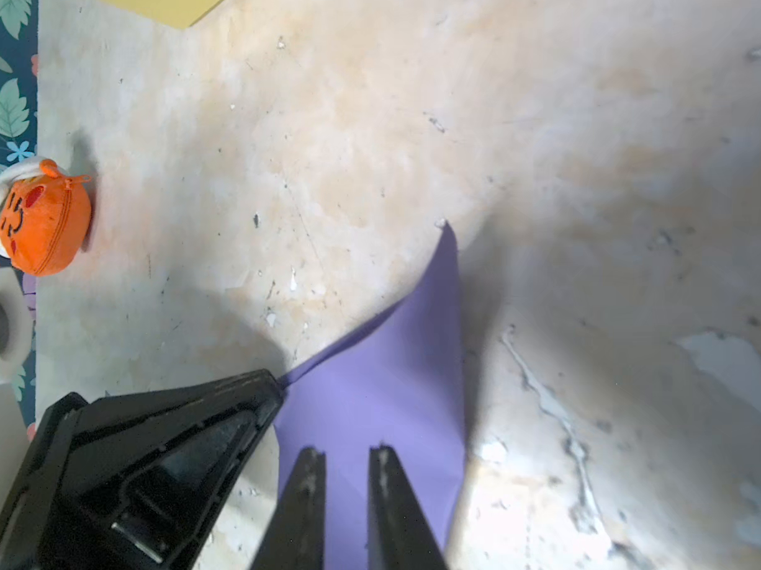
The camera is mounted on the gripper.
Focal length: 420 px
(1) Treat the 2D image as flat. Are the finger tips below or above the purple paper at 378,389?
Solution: The finger tips appear below the purple paper at 378,389 in the 2D image.
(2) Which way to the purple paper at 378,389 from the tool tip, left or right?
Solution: Right!
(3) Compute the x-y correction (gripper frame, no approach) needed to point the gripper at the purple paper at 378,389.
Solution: The in-plane displacement from the gripper axis to the purple paper at 378,389 amounts to 16 mm right and 30 mm down.
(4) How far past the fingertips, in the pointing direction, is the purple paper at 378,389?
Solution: Approximately 52 mm.
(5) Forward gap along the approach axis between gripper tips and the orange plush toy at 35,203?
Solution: The orange plush toy at 35,203 is 257 mm ahead.
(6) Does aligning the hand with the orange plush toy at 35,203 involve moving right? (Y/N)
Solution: N
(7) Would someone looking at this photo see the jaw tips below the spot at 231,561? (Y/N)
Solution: N.
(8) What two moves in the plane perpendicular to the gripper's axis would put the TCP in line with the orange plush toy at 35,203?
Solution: Move the gripper 252 mm left and 48 mm down.
